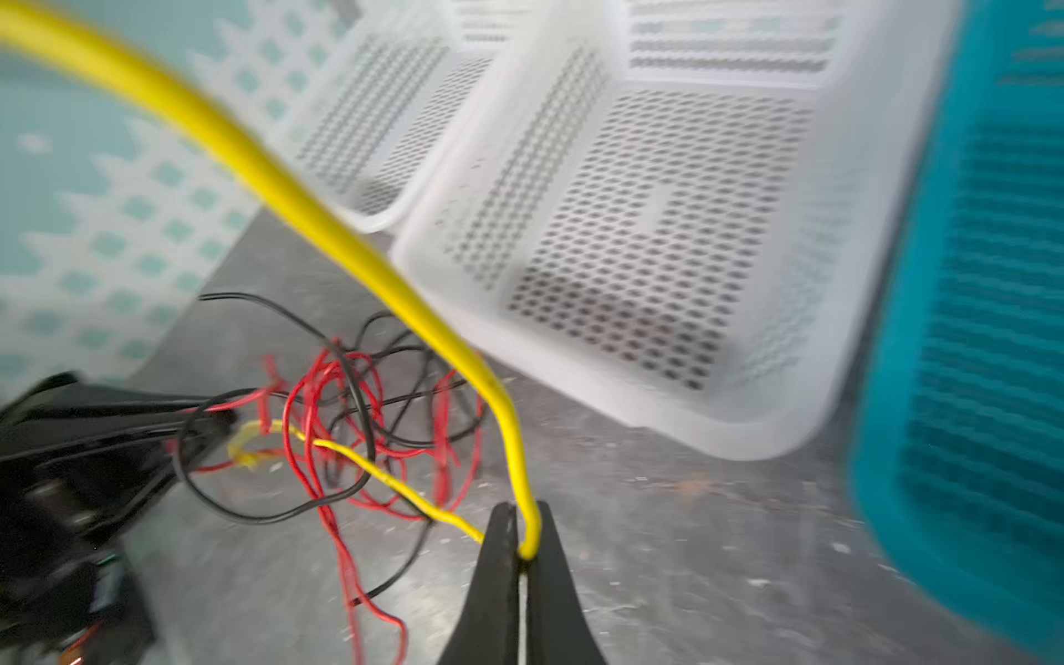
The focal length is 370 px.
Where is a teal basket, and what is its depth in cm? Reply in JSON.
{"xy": [958, 458], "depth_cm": 20.4}
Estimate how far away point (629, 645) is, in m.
0.224
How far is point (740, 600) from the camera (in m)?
0.215
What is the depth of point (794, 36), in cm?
29.6
